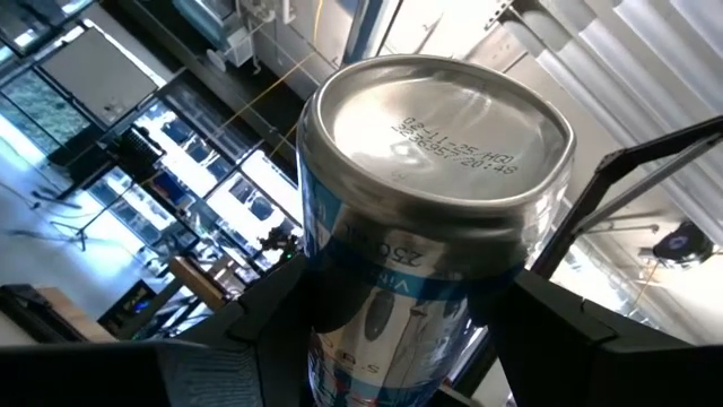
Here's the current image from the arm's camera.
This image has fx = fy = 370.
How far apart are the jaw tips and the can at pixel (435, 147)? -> roughly 4.7 cm
